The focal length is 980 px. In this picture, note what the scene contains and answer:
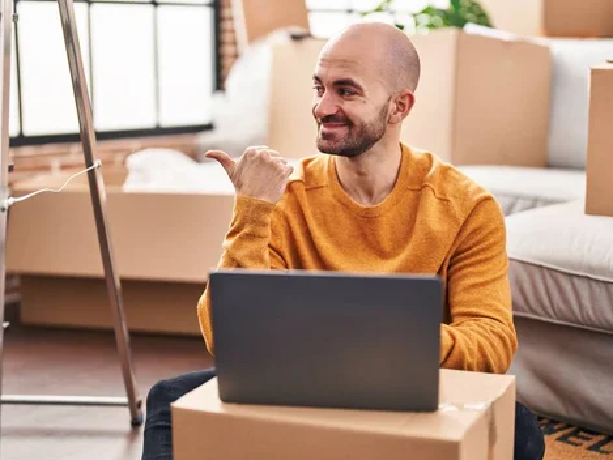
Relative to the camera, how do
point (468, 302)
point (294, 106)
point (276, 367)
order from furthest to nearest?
point (294, 106) → point (468, 302) → point (276, 367)

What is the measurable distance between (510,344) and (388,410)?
0.49m

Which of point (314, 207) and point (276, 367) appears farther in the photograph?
point (314, 207)

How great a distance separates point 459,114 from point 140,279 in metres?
1.15

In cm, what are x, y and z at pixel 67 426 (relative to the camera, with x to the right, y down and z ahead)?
(-58, 47, 236)

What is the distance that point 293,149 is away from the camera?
3670mm

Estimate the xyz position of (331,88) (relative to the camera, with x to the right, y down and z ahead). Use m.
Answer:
(0.04, -0.23, 1.60)

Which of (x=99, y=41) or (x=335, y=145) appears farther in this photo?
(x=99, y=41)

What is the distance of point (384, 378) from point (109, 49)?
3.21 meters

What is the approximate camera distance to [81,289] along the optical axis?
3226mm

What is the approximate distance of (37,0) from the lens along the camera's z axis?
3.77 metres

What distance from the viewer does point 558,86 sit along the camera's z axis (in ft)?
11.1

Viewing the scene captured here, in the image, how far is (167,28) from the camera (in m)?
4.32

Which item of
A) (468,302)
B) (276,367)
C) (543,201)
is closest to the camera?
(276,367)

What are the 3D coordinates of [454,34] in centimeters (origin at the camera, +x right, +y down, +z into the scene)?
(47, -62, 313)

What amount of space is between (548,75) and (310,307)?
252 cm

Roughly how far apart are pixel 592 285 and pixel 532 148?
132 centimetres

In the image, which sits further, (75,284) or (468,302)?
(75,284)

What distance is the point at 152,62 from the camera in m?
4.28

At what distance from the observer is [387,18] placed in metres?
5.35

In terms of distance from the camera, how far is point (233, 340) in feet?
3.68

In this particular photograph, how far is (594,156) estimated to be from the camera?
2375 millimetres

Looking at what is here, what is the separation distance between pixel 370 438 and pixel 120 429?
4.50ft
